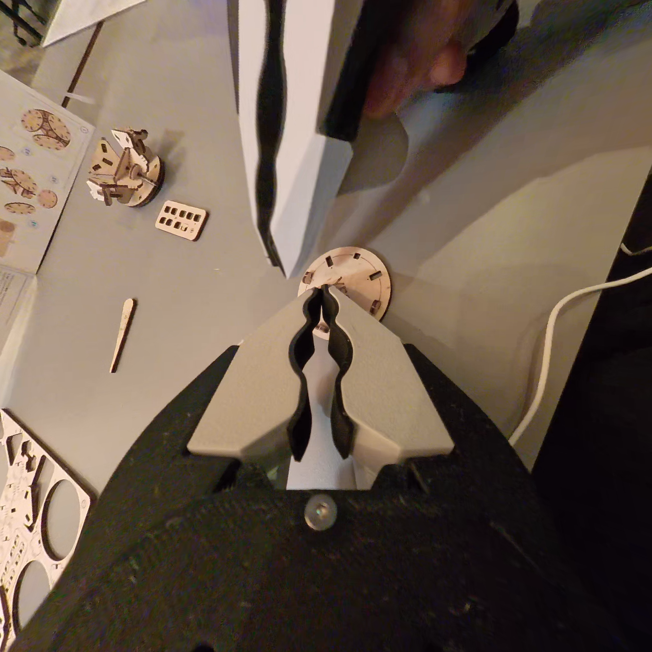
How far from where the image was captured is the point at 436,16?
0.077 m

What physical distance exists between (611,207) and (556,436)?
0.094m

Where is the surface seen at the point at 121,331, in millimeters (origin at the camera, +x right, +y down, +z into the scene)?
(-163, 4, 218)

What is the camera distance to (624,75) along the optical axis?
0.116 m

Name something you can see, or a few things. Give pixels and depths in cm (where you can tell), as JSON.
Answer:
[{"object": "punched-out wooden sheet", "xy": [38, 529], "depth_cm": 21.2}, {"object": "wooden stick", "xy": [123, 335], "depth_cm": 21.6}, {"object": "white cable", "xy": [546, 353]}, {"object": "partly built wooden model", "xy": [125, 173], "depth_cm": 21.8}, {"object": "round wooden disc", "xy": [356, 278], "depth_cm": 14.7}, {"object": "instruction sheet", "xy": [35, 169], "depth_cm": 28.9}]

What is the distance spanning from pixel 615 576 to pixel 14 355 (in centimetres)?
46.8

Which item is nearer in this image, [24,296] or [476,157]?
[476,157]

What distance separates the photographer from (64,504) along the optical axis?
211 millimetres

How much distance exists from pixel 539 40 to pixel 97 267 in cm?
35.2

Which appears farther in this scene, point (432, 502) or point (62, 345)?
point (62, 345)

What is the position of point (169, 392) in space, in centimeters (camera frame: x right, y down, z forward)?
(-10.8, 4.6, 18.9)

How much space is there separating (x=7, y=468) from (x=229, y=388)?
335 mm

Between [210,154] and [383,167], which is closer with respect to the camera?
[383,167]

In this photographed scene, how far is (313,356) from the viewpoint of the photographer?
151 mm

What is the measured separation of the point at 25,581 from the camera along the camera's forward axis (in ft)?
0.691

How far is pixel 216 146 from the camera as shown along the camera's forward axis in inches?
8.64

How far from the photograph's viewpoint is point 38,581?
0.205 metres

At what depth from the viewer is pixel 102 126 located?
12.13 inches
